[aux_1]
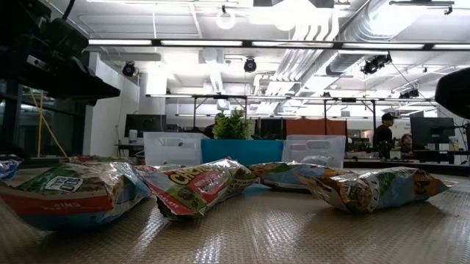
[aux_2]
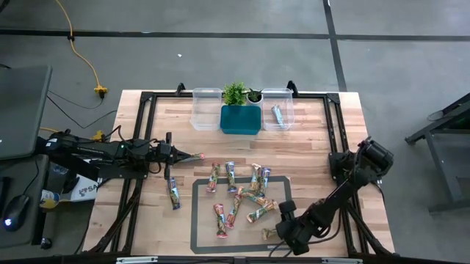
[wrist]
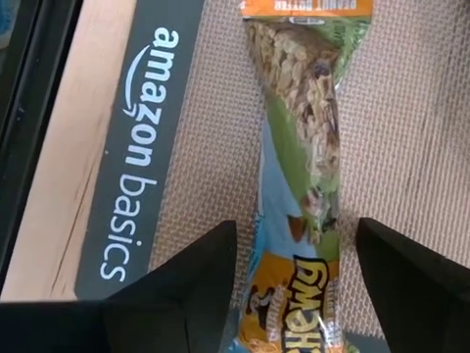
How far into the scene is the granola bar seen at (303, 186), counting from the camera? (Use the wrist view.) 3.5 in
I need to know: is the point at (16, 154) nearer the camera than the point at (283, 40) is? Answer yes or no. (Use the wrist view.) no
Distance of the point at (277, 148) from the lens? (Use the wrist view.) 3.7 in
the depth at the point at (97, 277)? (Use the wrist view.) 4.5 in
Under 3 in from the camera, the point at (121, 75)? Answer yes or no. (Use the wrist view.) no
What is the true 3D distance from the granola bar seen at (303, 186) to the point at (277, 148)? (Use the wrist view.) 0.5 in
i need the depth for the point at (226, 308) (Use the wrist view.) 3.6 in
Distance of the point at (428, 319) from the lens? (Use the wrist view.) 2.4 in
